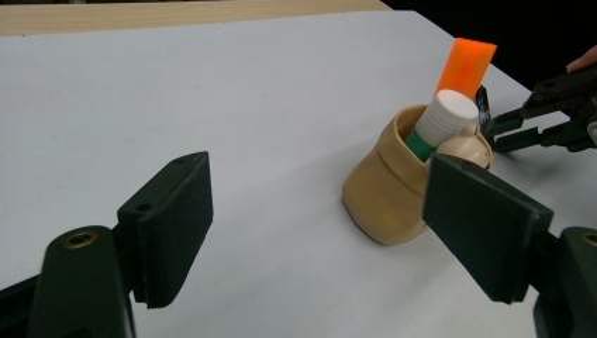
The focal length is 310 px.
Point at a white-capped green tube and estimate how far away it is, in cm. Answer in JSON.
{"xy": [441, 120], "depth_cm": 17.5}
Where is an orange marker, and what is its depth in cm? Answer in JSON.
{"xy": [468, 66], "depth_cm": 19.5}
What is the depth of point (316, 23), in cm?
43.9
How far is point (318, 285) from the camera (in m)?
0.20
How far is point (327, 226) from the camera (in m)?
0.23
